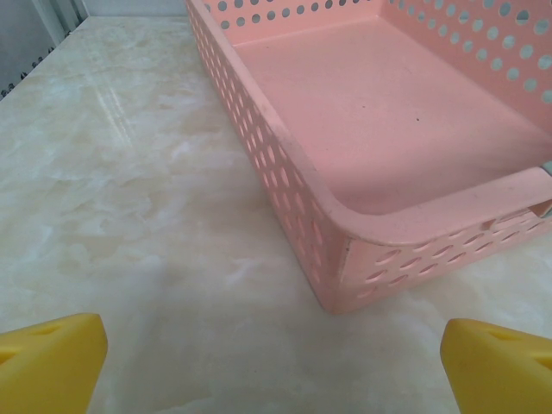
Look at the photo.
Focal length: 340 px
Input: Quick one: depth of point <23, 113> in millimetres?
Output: 272mm
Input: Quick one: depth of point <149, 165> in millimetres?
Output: 226mm
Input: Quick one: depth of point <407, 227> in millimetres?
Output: 87mm
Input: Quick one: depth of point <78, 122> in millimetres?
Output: 261mm
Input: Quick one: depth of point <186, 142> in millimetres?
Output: 239mm
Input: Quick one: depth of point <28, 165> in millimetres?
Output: 231mm
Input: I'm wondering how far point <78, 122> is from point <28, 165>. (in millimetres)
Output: 51mm
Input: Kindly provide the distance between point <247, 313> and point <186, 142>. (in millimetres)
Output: 134mm
